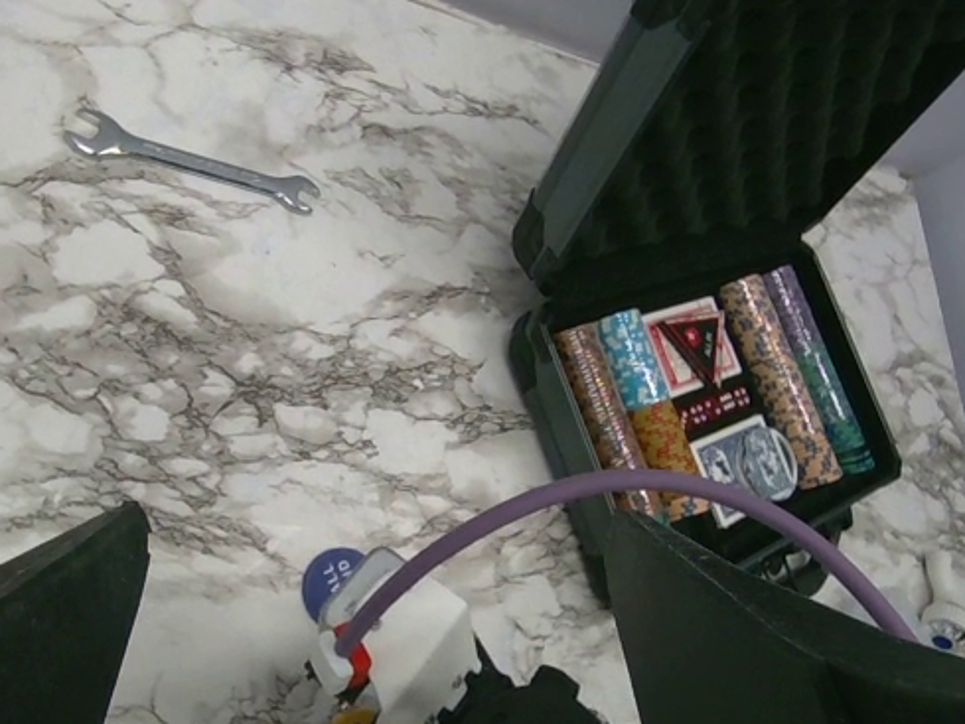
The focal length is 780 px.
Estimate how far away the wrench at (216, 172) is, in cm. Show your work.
Real size ≈ 13.2 cm
Edge pixels: (92, 133), (309, 202)
Size in the image = sqrt((309 - 92)^2 + (202 - 133)^2) = 228 px
Distance = focal length * real size / size in the image = 780 * 13.2 / 228 = 45.2 cm
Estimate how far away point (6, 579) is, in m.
0.105
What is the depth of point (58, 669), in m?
0.112
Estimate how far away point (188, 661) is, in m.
0.400
